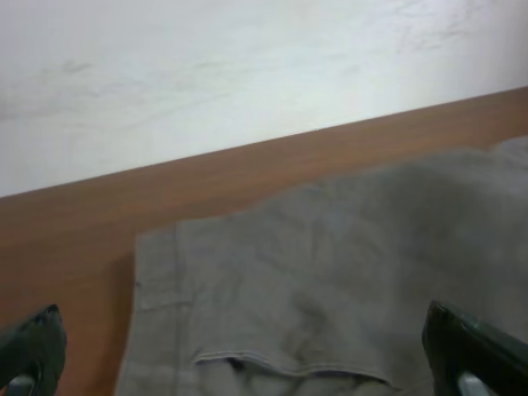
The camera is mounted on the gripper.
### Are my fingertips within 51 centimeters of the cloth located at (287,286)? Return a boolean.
True

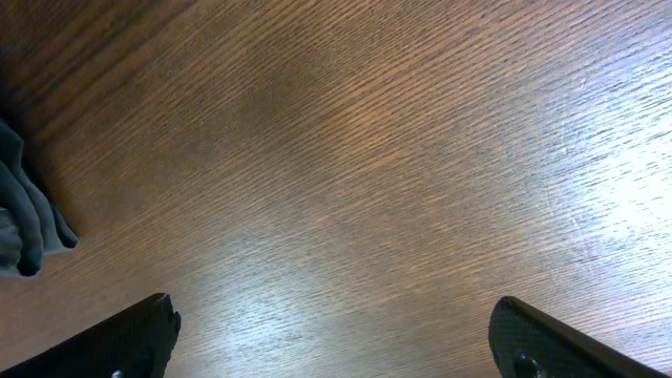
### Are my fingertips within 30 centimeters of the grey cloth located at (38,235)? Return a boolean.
True

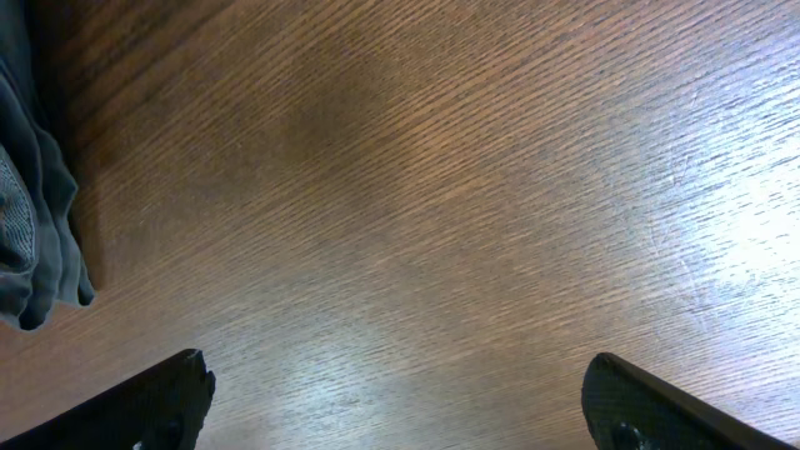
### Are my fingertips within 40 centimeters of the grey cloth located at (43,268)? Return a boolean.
True

